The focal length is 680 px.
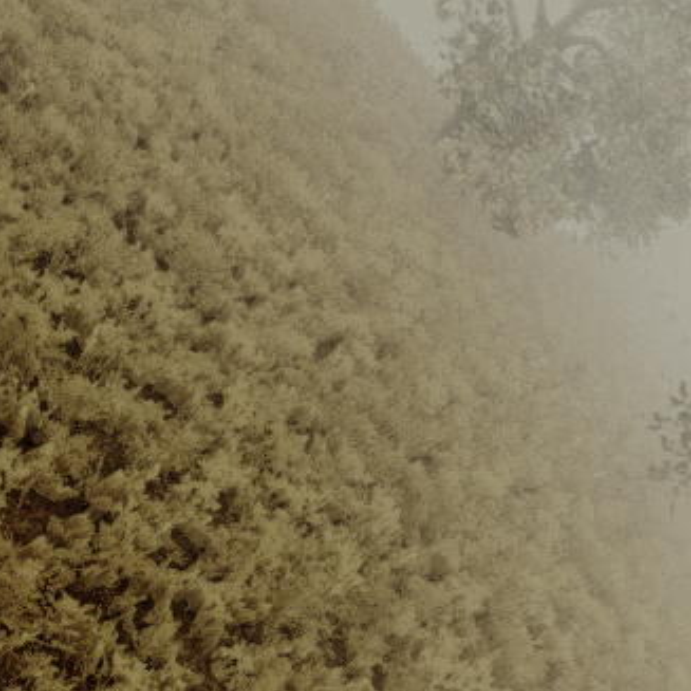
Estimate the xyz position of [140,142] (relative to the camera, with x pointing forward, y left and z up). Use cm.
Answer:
(965, 253, 245)

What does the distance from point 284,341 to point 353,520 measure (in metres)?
2.21

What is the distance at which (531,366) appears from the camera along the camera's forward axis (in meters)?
14.3

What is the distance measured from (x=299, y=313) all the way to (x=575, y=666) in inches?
236

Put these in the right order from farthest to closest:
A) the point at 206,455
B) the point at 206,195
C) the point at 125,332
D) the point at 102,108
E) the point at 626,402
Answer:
the point at 626,402, the point at 206,195, the point at 102,108, the point at 125,332, the point at 206,455

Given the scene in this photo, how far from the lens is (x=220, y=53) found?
40.4 ft

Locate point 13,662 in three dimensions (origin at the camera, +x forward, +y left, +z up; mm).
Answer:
(4328, 2125, -2060)

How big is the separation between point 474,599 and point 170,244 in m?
5.16

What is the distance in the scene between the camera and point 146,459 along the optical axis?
19.8 feet

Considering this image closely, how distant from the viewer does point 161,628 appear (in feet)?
15.5

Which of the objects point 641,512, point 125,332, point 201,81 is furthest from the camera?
point 641,512

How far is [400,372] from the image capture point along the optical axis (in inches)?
367

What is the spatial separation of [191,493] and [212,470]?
0.26 meters

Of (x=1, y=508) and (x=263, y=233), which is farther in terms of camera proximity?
(x=263, y=233)

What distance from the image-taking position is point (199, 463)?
6.06 m

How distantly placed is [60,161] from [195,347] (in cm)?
219

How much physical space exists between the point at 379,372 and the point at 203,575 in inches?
199

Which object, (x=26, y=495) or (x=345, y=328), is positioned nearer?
(x=26, y=495)

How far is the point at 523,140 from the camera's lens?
14.5m

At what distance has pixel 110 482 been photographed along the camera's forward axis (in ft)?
17.8

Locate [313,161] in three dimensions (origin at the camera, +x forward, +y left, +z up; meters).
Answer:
(11.85, 0.43, 2.85)

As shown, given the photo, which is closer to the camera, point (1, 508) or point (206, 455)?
point (1, 508)

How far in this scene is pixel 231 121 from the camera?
11.3 meters
